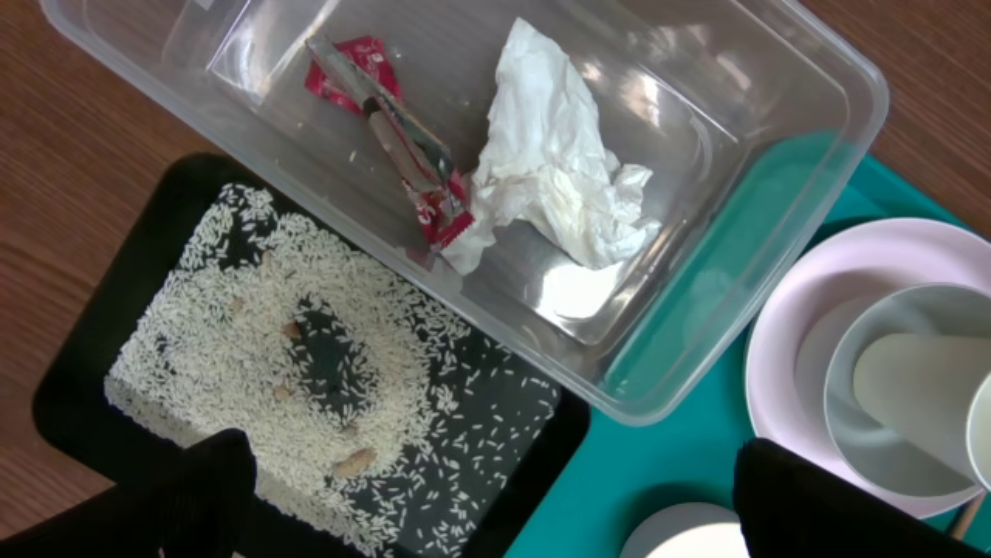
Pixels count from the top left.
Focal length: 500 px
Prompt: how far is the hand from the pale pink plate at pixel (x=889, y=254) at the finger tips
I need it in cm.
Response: 33.0cm

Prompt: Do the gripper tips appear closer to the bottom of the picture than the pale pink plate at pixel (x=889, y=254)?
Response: Yes

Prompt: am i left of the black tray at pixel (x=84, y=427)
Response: No

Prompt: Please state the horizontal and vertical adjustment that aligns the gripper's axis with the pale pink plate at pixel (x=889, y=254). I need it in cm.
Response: Right by 24.4cm, then down by 5.0cm

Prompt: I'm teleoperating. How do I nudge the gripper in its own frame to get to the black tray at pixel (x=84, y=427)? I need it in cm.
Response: Left by 25.9cm, then down by 14.8cm, then forward by 16.8cm

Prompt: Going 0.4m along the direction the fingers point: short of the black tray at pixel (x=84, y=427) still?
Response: No

